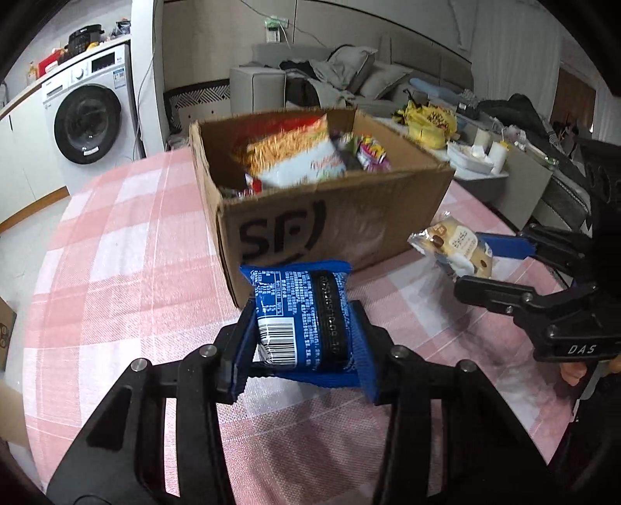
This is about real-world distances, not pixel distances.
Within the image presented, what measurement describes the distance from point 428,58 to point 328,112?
3773 mm

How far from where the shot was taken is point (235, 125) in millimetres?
278

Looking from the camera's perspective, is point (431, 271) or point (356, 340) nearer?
point (356, 340)

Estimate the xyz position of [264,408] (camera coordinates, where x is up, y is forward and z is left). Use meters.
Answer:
(-0.139, 0.166, 0.034)

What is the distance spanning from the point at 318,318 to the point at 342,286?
0.074 feet

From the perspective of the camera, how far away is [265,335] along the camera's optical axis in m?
0.100

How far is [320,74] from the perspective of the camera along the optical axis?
185.1 cm

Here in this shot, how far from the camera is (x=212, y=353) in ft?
0.232

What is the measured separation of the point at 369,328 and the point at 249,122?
29.1 centimetres

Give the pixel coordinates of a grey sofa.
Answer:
[257,91]

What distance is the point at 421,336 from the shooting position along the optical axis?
0.733 feet

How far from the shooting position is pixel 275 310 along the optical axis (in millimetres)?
107

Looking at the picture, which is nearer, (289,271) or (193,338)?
(289,271)

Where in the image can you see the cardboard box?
(333, 229)

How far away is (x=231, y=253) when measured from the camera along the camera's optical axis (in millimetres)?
162

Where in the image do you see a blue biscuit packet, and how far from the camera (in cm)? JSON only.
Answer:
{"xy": [300, 315], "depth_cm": 10.8}

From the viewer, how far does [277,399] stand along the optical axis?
0.568 ft

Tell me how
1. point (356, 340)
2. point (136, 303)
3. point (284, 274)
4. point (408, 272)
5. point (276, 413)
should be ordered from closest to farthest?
point (356, 340), point (284, 274), point (276, 413), point (136, 303), point (408, 272)

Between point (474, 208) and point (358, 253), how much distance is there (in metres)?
0.373

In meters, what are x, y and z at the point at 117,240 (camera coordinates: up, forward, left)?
(0.005, 0.276, 0.279)
